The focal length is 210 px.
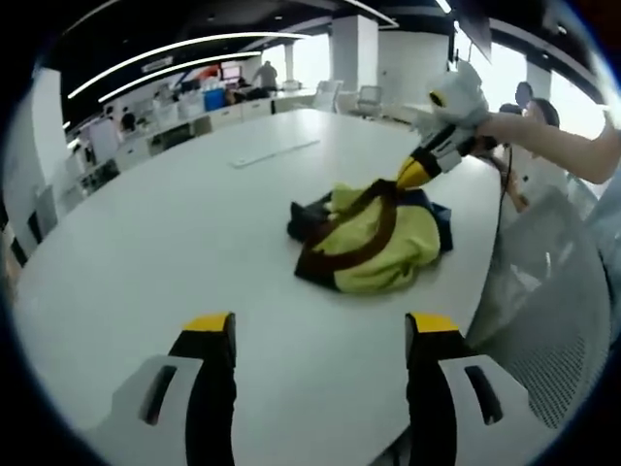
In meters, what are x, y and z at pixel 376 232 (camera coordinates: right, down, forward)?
(0.068, 0.005, 0.233)

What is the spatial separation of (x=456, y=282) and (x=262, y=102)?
2.675m

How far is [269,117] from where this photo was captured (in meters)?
1.029

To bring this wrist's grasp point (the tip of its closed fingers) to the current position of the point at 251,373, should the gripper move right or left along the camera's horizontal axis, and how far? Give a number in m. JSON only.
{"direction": "left", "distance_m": 0.062}

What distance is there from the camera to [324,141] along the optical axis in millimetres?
638

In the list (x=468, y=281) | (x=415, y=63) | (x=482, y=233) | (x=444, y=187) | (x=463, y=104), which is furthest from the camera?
(x=415, y=63)

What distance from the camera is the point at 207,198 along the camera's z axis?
1.276 ft

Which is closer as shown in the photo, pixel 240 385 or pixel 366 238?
pixel 240 385

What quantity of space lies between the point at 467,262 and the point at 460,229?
0.080 meters

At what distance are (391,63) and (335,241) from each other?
5655 millimetres

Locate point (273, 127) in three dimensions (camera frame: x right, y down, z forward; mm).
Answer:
(-201, -446, 822)

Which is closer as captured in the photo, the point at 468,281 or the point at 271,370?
the point at 271,370

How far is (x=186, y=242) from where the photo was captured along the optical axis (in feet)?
0.951

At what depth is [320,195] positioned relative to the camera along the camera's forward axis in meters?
0.381

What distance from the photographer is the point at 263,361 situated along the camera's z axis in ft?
0.541

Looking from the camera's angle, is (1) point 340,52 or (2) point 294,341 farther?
(1) point 340,52

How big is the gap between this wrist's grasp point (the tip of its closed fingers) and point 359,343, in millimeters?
95

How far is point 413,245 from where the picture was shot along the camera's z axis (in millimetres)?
212

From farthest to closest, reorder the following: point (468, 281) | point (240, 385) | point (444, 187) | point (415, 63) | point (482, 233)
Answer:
1. point (415, 63)
2. point (444, 187)
3. point (482, 233)
4. point (468, 281)
5. point (240, 385)

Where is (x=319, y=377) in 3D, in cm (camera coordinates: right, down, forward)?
(0.1, 13.8, 15.4)

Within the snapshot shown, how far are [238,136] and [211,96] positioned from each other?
1791 mm

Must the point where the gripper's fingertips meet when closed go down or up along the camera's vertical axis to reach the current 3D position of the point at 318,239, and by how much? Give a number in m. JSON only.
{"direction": "up", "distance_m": 0.038}

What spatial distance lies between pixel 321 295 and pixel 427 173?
0.651ft

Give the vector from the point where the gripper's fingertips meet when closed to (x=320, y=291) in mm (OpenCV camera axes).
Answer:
(5, 22, 104)

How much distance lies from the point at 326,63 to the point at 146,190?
6.439 meters

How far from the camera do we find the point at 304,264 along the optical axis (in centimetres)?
23.6

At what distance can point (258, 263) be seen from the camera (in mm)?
261
